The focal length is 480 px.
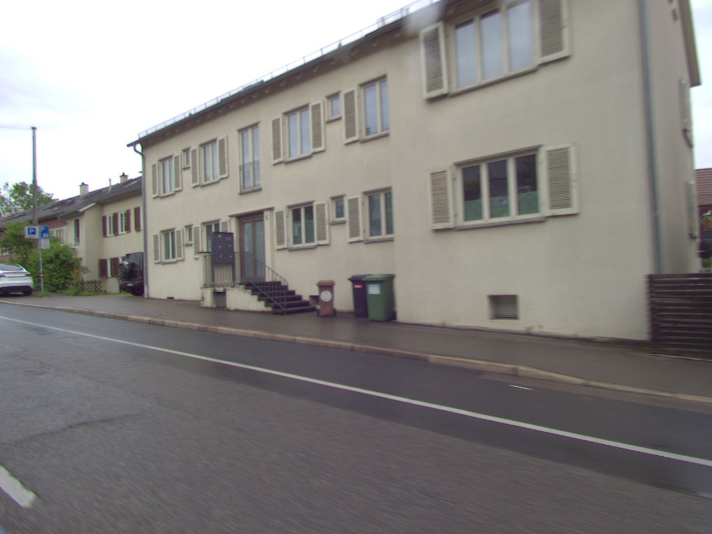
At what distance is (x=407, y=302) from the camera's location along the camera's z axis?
10465 mm

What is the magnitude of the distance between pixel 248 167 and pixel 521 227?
33.8ft

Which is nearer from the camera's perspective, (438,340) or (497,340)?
(497,340)

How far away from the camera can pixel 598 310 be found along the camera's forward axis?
8107 millimetres

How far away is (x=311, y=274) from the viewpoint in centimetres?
1388

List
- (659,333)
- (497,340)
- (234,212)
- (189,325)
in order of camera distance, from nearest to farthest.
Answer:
(659,333) < (497,340) < (189,325) < (234,212)

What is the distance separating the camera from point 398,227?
11934 millimetres

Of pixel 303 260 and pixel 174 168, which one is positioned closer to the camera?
pixel 303 260

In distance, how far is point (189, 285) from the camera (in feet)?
58.8

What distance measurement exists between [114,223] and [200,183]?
17.2m

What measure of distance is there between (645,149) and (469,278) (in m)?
3.58

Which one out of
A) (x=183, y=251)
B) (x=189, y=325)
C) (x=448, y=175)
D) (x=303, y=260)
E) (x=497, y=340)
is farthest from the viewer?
(x=183, y=251)

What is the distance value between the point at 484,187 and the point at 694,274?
376 centimetres

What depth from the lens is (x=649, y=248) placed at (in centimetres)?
762

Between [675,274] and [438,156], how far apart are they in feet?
15.6

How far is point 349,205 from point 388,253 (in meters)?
1.79

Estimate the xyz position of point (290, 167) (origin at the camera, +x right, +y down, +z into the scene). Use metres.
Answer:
(-1.98, -2.93, 14.39)

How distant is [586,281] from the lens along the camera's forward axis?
8.22 metres

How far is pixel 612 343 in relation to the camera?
7.91m

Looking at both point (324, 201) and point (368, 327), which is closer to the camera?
point (368, 327)

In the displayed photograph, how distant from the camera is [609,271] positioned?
26.3 feet

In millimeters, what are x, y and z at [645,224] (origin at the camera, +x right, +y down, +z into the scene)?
(4528, -644, 7654)

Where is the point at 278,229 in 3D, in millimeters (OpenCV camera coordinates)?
(-2402, -1141, 14667)
